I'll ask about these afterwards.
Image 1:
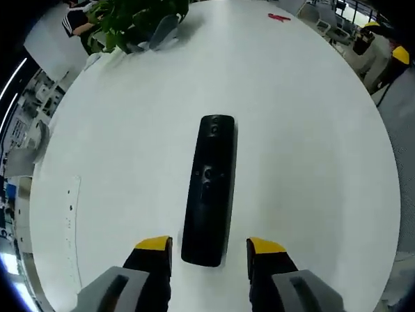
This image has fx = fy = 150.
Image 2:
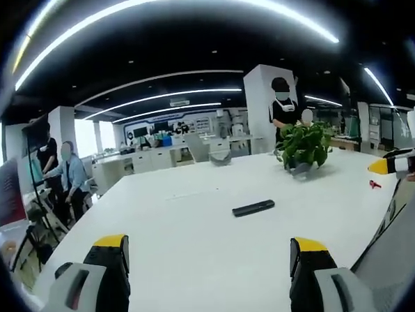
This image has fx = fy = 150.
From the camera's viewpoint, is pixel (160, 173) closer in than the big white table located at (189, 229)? no
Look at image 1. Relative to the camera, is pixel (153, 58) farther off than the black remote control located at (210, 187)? yes
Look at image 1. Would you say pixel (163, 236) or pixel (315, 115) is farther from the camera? pixel (315, 115)
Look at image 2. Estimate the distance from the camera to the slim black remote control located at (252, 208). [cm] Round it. 45
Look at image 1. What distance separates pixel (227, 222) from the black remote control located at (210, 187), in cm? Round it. 3
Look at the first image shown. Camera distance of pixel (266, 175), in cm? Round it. 14
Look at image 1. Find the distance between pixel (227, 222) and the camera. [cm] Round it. 12
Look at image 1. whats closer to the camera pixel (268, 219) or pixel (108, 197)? pixel (268, 219)
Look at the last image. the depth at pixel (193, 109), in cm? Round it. 492
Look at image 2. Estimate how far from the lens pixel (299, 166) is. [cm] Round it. 61
